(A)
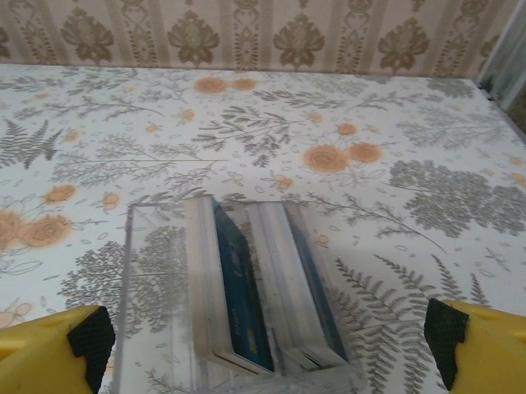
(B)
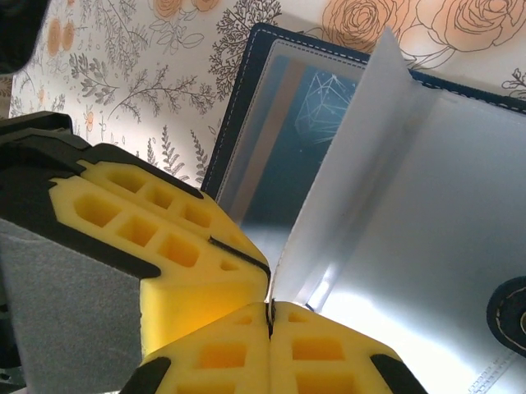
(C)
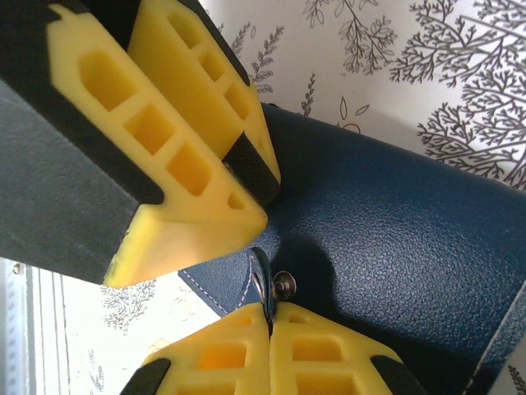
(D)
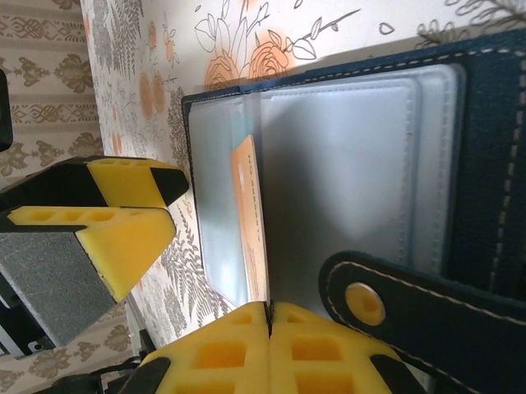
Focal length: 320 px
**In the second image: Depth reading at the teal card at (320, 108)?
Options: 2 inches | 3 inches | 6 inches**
6 inches

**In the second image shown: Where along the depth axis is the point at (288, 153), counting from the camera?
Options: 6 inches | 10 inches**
6 inches

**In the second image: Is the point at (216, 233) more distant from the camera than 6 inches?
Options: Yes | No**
No

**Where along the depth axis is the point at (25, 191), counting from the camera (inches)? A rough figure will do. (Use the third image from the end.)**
3 inches.

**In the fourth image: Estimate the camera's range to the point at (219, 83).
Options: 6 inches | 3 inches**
6 inches

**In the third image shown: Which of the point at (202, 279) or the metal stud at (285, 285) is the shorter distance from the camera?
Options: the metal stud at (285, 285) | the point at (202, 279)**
the metal stud at (285, 285)

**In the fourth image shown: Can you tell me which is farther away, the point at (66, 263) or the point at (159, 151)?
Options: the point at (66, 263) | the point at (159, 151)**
the point at (159, 151)

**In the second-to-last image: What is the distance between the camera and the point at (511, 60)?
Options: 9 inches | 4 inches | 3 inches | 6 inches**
3 inches

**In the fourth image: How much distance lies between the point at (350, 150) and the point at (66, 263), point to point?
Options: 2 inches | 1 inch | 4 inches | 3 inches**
4 inches

